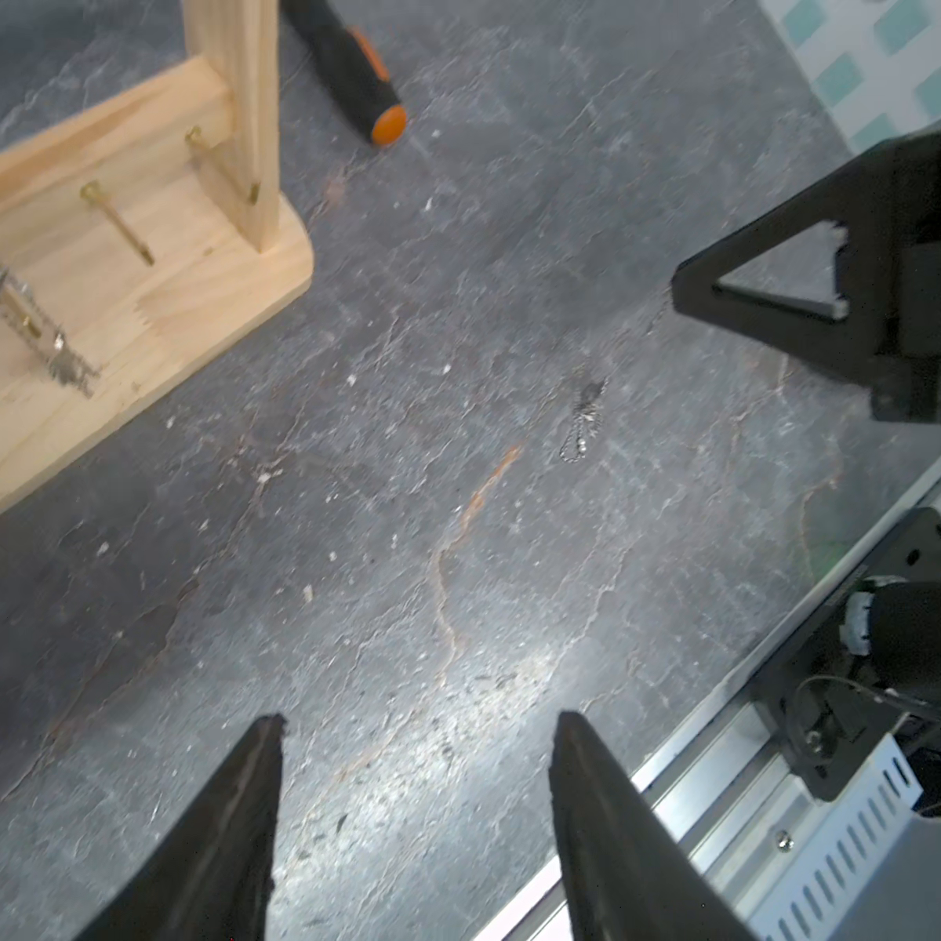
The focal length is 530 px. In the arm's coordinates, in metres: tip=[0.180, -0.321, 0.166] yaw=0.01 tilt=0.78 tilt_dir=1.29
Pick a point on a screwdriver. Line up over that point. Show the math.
Screwdriver: at (349, 67)
Going straight down, the gripper lands at: (324, 670)
Offset right in the picture ≈ -0.002 m
Offset up in the picture ≈ 0.290 m
Picture right, in the arm's axes = (cos(yaw), sin(yaw)) = (cos(0.01), sin(0.01)) = (1.000, 0.010)
Picture up, in the arm's axes = (-sin(yaw), cos(yaw)) = (-0.010, 1.000)
Move = offset right × picture right + offset up × picture up = -0.002 × (1.000, 0.010) + 0.290 × (-0.010, 1.000) = (-0.005, 0.290) m
Goal = tip + move = (0.180, -0.321) + (-0.005, 0.290) = (0.175, -0.031) m
Distance to move = √((-0.005)² + 0.290²) = 0.290 m
Already lined up (within 0.02 m)? 0.290 ≥ 0.02, so no
